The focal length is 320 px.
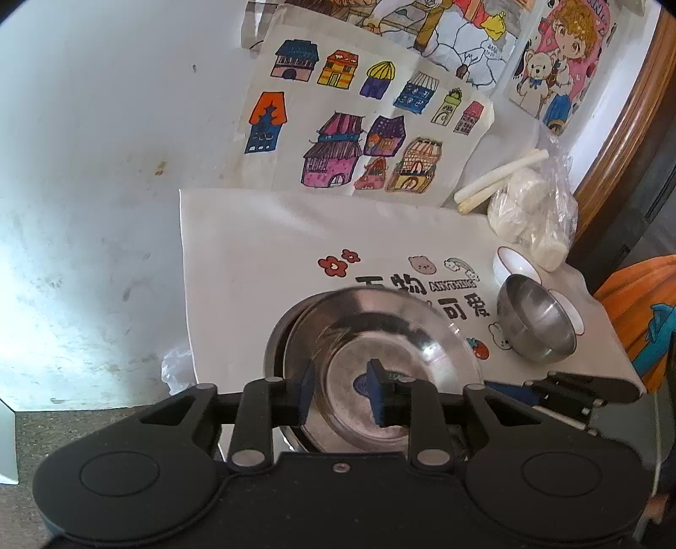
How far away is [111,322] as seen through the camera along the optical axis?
432 millimetres

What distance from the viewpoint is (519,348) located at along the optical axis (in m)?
0.308

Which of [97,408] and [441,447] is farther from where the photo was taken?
[97,408]

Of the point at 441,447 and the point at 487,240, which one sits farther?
the point at 487,240

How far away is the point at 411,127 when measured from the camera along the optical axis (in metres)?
0.390

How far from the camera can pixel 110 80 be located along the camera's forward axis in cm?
19.4

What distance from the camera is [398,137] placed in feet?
1.293

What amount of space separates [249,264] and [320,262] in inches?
2.92

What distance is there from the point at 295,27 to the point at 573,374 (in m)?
0.406

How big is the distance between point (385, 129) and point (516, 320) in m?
0.285

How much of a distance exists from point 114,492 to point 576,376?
10.70 inches

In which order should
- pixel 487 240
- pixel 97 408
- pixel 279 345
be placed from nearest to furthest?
1. pixel 279 345
2. pixel 487 240
3. pixel 97 408

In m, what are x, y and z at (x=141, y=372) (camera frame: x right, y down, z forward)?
(-0.431, 0.177, 0.570)

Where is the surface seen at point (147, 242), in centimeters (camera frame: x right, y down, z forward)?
(-26.0, -6.5, 36.4)

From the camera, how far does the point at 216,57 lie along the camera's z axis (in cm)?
23.1

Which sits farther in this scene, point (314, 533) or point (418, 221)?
point (418, 221)

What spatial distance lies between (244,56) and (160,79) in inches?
3.49

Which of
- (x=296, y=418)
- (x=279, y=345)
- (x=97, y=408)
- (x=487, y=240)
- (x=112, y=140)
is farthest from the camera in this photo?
(x=97, y=408)

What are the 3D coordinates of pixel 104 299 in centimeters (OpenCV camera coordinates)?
(-37.0, 1.3, 39.3)

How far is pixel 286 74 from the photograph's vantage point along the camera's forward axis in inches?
10.84

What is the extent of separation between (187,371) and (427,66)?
0.630 meters

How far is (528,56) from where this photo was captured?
1.088ft

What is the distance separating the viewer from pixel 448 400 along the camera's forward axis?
0.092 metres
